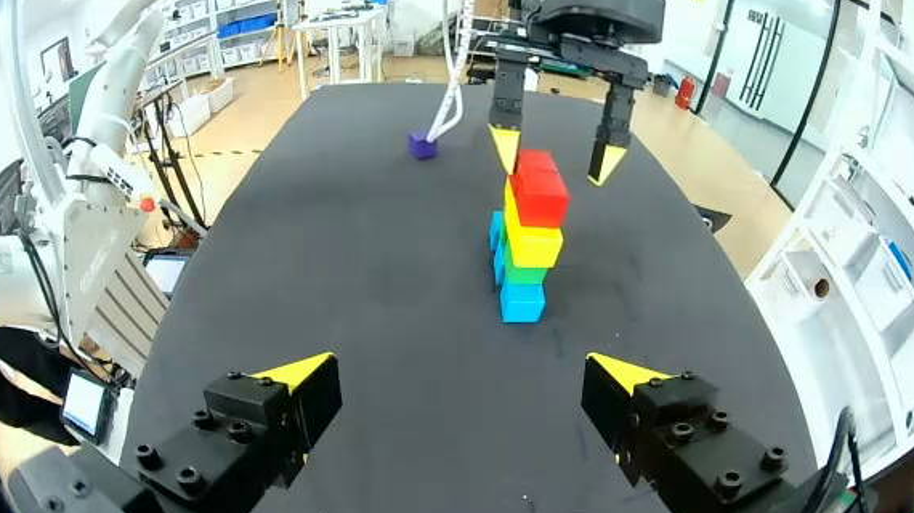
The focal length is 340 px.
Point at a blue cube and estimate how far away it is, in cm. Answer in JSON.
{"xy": [521, 300], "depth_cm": 26.9}
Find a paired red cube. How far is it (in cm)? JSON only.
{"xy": [539, 191], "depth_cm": 22.6}
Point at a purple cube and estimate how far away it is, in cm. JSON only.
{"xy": [422, 148], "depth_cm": 45.0}
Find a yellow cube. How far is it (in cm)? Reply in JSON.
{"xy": [536, 247], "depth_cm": 24.0}
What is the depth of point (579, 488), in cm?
18.3
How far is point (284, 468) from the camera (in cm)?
5.8
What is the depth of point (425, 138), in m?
0.445
